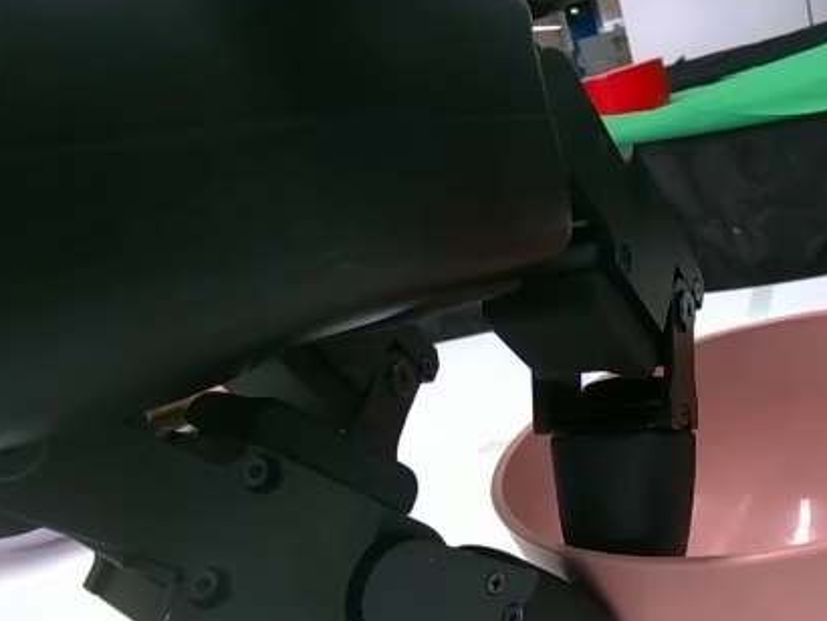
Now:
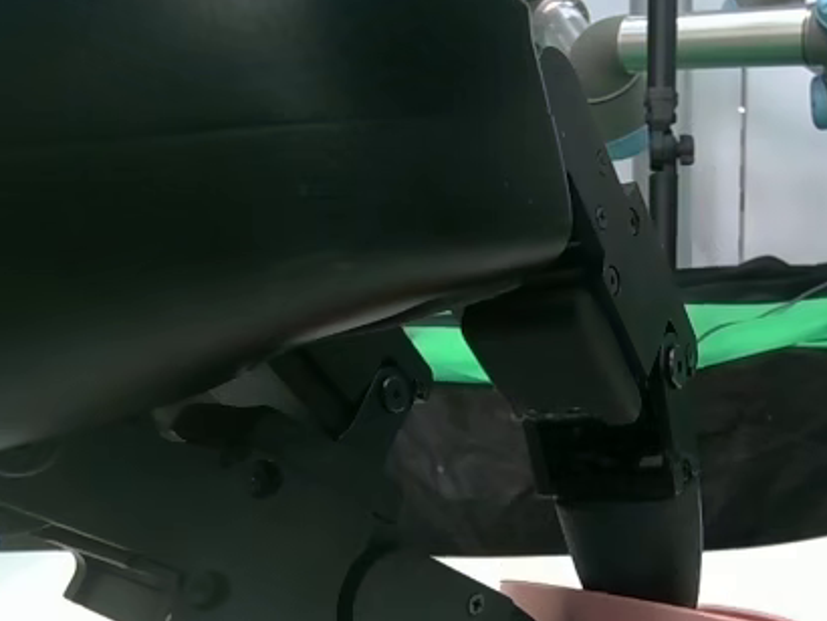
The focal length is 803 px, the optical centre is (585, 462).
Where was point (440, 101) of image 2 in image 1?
on the gripper
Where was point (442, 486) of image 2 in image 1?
[741, 249]
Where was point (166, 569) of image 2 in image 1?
on the gripper
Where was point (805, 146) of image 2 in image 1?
out of view
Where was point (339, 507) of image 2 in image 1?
on the gripper
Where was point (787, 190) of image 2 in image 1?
out of view
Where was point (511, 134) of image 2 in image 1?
on the gripper
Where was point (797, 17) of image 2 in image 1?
out of view
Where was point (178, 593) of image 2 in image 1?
on the gripper
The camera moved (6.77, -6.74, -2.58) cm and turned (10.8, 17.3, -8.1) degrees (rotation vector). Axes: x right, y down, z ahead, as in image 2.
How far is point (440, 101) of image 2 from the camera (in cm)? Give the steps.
Same point in image 1: it moves with the camera, so can't triangulate
Estimated depth: about 7.4 cm
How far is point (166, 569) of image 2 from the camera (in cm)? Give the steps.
Same point in image 1: it moves with the camera, so can't triangulate
Estimated depth: about 8.3 cm
